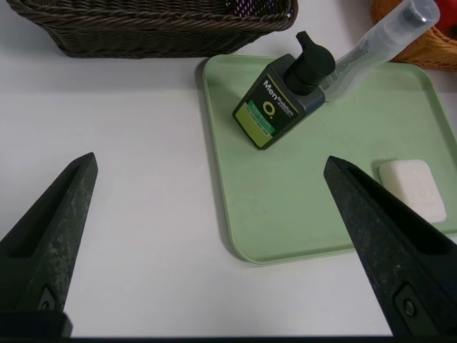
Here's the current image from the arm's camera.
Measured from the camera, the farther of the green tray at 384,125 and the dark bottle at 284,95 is the green tray.
